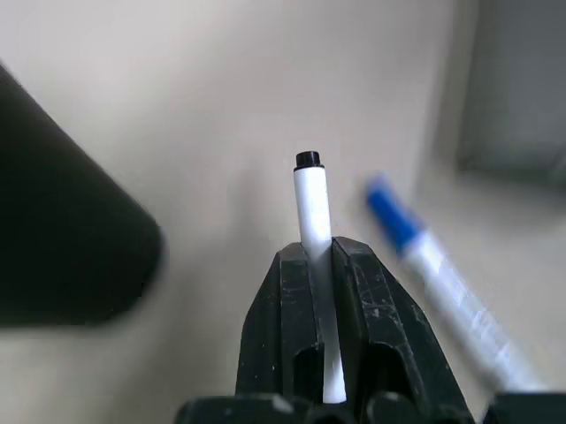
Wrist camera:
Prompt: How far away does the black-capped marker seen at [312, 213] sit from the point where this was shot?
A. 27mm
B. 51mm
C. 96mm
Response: C

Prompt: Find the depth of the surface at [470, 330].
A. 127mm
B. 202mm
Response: A

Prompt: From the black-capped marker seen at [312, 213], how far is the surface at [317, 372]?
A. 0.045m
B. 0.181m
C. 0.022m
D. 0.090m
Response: A

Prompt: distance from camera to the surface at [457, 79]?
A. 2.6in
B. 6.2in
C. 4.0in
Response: B

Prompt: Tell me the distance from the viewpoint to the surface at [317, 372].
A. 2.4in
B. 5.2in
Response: A

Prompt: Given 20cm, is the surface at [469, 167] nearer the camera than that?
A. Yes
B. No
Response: A

